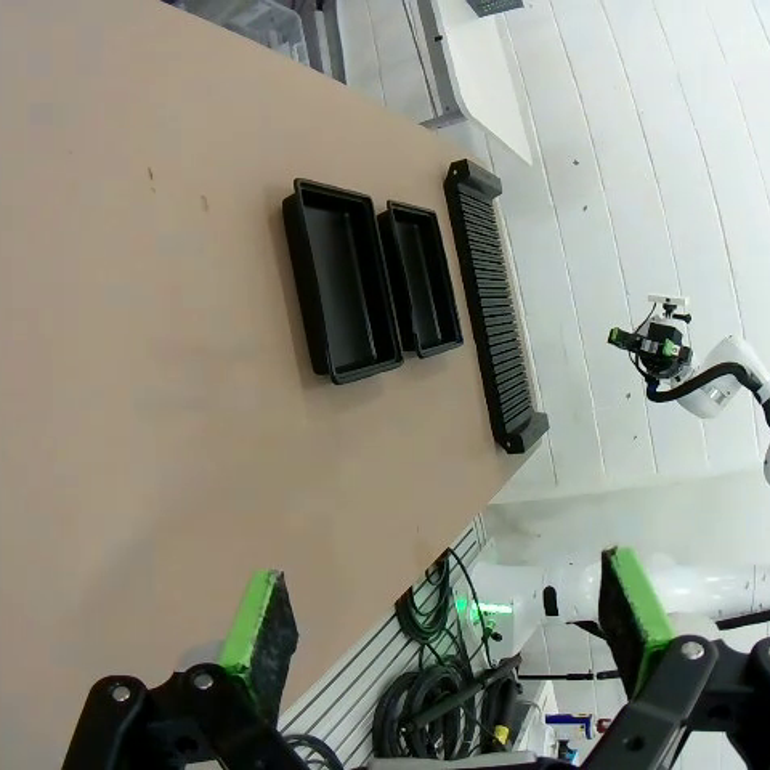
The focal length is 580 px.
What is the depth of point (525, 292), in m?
2.098
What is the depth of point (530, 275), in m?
2.077
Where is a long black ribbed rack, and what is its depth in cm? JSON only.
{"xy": [472, 188], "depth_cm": 91.0}
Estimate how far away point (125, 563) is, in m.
0.303
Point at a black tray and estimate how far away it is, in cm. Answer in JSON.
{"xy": [329, 220], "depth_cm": 56.9}
